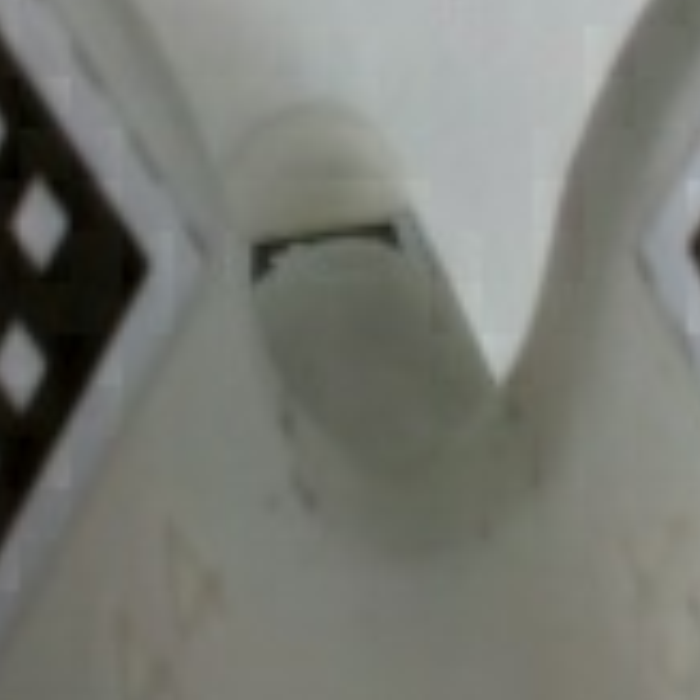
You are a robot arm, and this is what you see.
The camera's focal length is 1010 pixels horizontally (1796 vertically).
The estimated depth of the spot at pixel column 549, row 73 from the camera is 6.9 in.
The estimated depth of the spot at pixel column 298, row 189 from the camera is 6.5 in.
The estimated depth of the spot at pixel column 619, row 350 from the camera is 2.6 in.
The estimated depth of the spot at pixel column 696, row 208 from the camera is 2.5 in.
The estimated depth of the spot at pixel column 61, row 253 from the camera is 2.4 in.
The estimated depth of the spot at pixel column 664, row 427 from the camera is 2.6 in.
